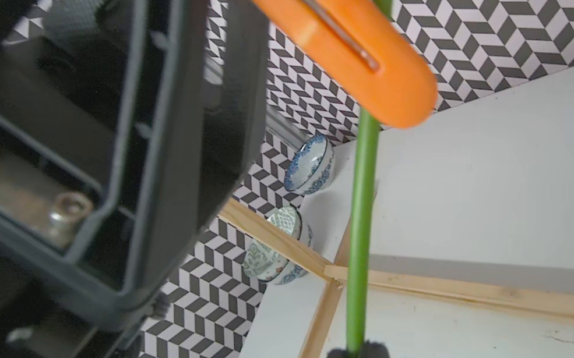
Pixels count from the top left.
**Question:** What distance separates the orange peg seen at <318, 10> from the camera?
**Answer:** 6.9 centimeters

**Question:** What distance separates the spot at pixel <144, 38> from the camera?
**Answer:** 6.6 centimeters

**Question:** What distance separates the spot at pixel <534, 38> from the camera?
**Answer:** 40.5 centimeters

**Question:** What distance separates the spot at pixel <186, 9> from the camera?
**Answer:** 6.4 centimeters

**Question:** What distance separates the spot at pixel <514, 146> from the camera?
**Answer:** 41.6 centimeters

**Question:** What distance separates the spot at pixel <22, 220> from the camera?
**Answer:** 7.8 centimeters

